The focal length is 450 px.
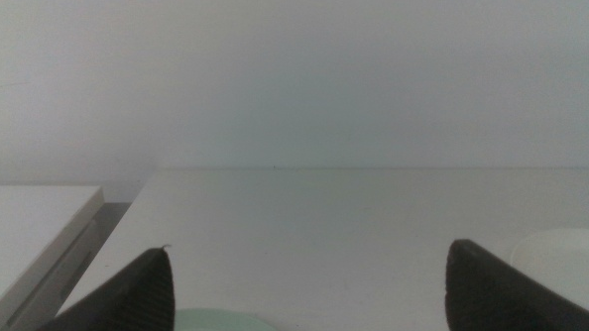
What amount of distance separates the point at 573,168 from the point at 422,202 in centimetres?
25.6

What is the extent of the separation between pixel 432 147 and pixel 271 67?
0.252 meters

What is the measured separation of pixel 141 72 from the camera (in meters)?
0.601

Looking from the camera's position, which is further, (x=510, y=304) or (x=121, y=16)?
(x=121, y=16)

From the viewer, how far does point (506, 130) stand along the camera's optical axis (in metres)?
0.622

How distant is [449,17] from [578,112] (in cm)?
22.7

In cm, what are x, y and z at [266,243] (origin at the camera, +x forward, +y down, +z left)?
(48.0, 8.3, 3.0)

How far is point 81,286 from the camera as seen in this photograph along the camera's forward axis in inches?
16.53

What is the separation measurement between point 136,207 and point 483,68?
47.6cm

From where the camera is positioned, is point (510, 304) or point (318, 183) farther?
point (318, 183)

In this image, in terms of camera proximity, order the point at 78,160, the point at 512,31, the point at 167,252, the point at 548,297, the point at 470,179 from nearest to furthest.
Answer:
the point at 548,297
the point at 167,252
the point at 512,31
the point at 470,179
the point at 78,160

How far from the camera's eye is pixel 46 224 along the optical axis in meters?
0.524

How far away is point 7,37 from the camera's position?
583 mm

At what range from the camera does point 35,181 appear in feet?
2.216

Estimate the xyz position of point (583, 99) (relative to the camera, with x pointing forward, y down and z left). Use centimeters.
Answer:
(60.2, -8.8, -38.6)

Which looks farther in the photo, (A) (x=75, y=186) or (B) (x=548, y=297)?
(A) (x=75, y=186)

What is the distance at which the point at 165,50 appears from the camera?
0.587 metres

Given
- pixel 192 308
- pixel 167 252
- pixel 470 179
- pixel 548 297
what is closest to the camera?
pixel 548 297

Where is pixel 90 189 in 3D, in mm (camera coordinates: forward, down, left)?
(607, 33, 274)

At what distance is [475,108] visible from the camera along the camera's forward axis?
23.98 inches

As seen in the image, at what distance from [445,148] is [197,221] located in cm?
35.5

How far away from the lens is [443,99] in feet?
1.985

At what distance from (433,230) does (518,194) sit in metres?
0.152
